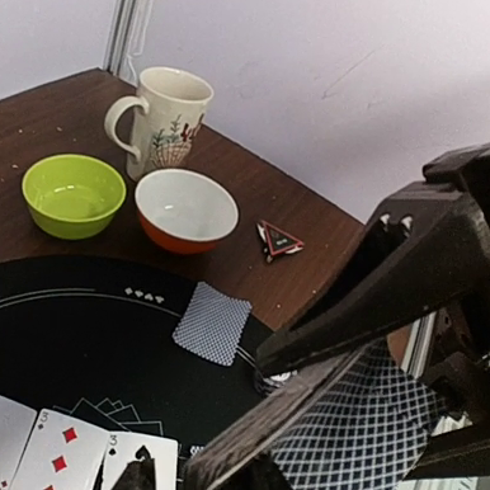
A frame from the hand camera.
**The mug — real length? Measure in millimetres. Return JSON.**
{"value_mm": 154}

**Depth reading at the mug? Measure in millimetres. Return JSON.**
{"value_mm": 510}

